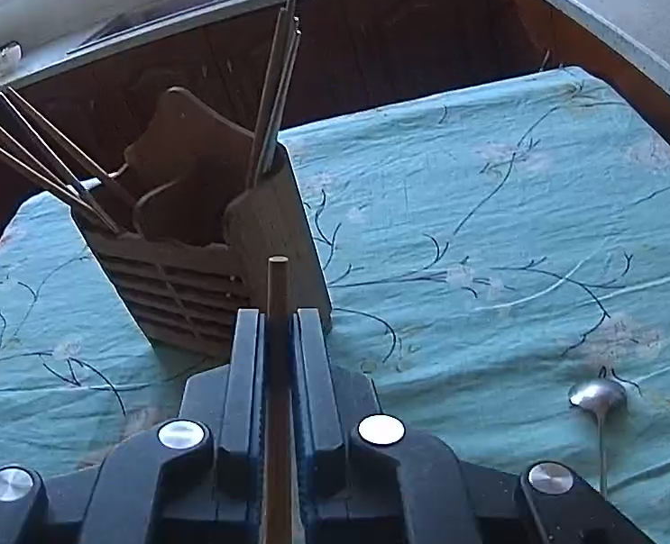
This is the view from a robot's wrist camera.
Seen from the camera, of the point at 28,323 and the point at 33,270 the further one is the point at 33,270.
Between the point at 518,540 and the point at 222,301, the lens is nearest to the point at 518,540.
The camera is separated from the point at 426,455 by 8 cm.
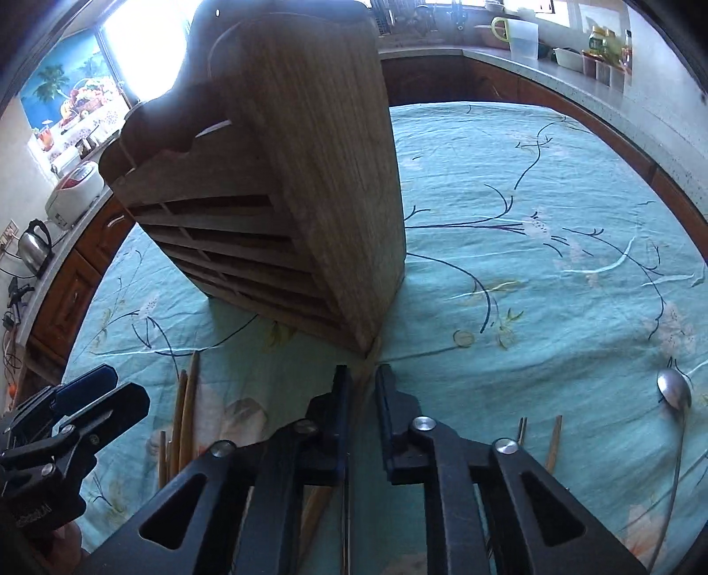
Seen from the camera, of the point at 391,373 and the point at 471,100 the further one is the point at 471,100.
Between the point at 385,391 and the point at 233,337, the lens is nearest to the point at 385,391.
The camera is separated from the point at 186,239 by 11 cm.
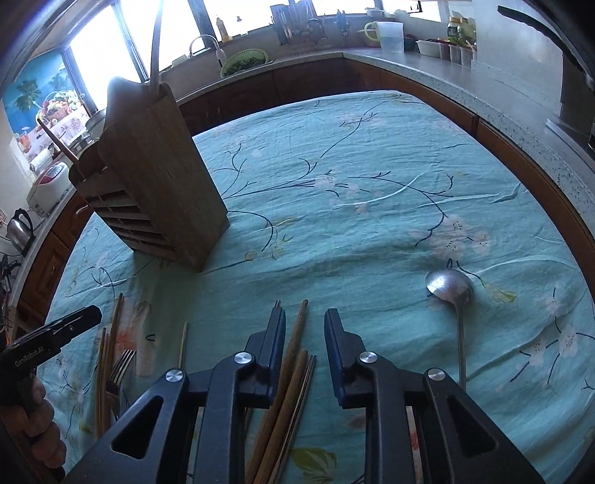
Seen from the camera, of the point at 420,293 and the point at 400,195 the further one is the point at 400,195.
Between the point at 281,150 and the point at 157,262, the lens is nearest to the point at 157,262.
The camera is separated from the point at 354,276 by 15 cm.
